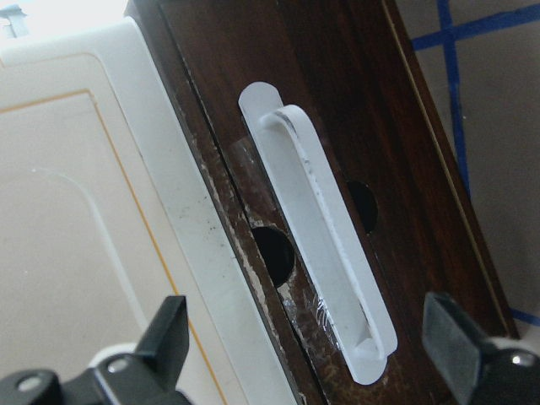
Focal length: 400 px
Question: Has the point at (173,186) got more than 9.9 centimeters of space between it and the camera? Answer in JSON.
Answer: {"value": true}

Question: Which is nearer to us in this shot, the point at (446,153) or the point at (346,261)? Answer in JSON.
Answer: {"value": "point at (346,261)"}

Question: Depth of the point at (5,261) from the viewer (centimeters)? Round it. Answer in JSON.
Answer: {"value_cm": 18}

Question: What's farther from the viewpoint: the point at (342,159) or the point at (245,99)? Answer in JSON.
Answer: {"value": "point at (342,159)"}

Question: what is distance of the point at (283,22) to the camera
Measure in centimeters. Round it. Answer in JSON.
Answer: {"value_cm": 26}

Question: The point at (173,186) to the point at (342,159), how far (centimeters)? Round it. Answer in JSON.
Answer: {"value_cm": 12}

